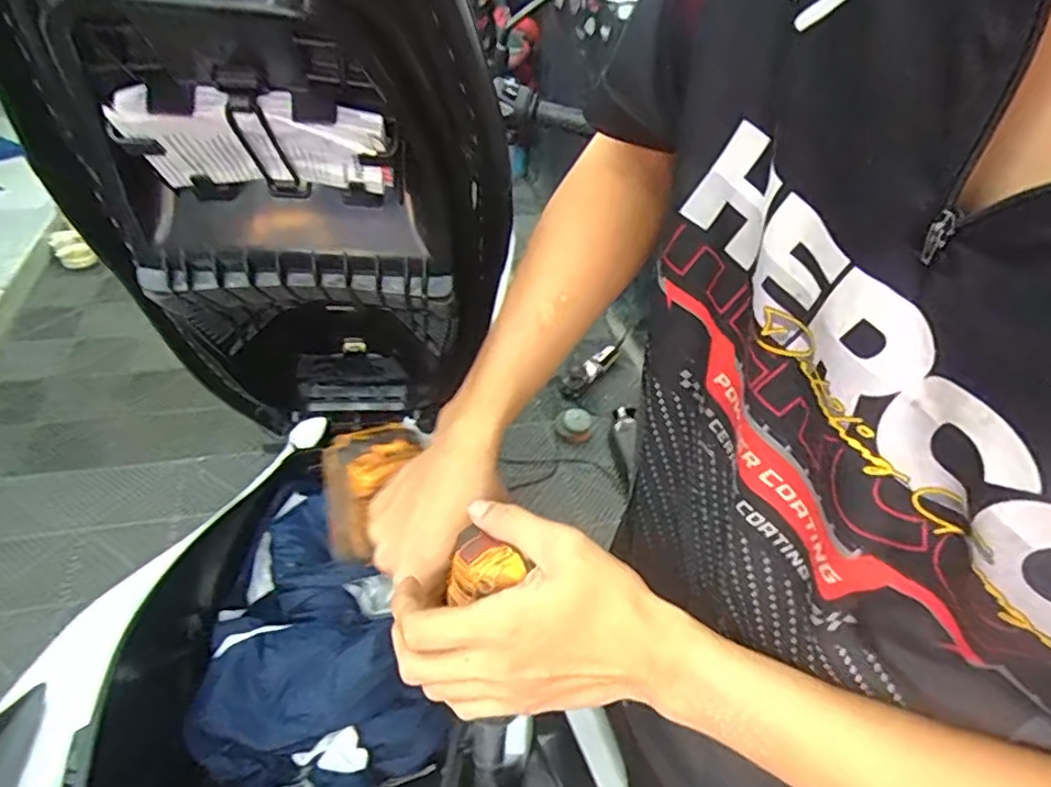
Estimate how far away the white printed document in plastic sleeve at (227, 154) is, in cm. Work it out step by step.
Endpoints: (112, 135), (387, 142)
True size ≈ 18.3 cm
Apparent size = √((387 − 112)² + (142 − 135)²) = 275 px
Focal length ≈ 640 px
Depth = focal length × true size ÷ apparent size = 640 × 18.3 ÷ 275 = 42.6 cm
